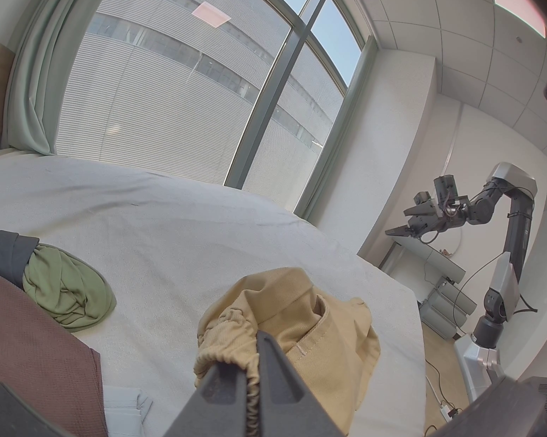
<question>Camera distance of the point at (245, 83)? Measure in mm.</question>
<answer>The point at (245, 83) has a depth from the camera of 1263 mm.</answer>
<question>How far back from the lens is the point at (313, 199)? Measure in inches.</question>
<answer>Along the camera's viewing axis, the point at (313, 199) is 85.5 in out.</answer>
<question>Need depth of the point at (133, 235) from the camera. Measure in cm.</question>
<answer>The range from the camera to the point at (133, 235) is 31.4 cm.</answer>
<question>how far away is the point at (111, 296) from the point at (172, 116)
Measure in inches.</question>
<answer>Measured point to point, the point at (172, 116) and the point at (111, 296) are 48.5 in apart.</answer>
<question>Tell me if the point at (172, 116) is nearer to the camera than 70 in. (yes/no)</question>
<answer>yes</answer>
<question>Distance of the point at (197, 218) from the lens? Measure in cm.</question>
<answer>Seen from the camera, the point at (197, 218) lies at a depth of 55.7 cm.</answer>
